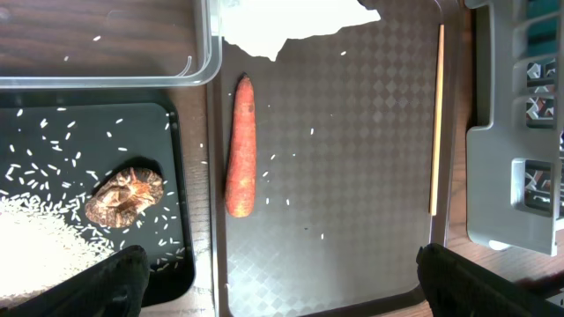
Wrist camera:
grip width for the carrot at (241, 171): 1 inch
